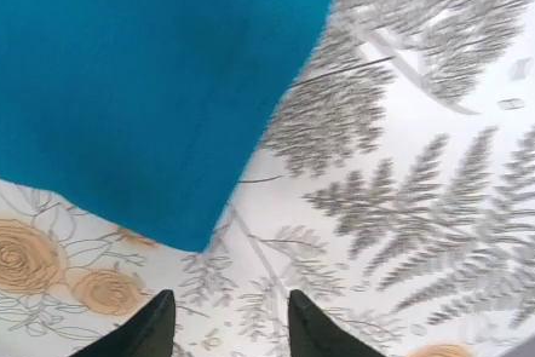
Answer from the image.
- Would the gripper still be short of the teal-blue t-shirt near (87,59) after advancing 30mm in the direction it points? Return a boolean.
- True
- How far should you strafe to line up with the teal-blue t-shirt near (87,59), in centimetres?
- Just about 4cm left.
